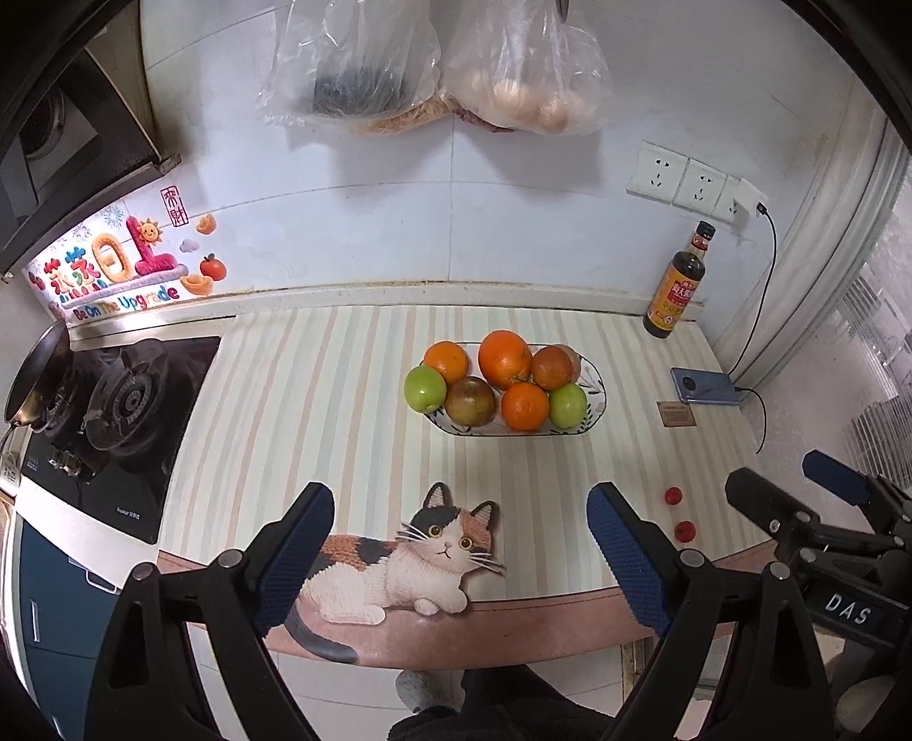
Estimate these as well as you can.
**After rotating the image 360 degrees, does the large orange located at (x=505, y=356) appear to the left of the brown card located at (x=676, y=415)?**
yes

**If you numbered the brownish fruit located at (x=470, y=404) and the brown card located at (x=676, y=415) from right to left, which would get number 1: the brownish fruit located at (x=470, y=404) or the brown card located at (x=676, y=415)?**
the brown card

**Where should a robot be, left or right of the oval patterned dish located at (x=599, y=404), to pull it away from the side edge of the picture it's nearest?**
left

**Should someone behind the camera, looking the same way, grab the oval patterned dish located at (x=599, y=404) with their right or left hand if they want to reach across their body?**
left

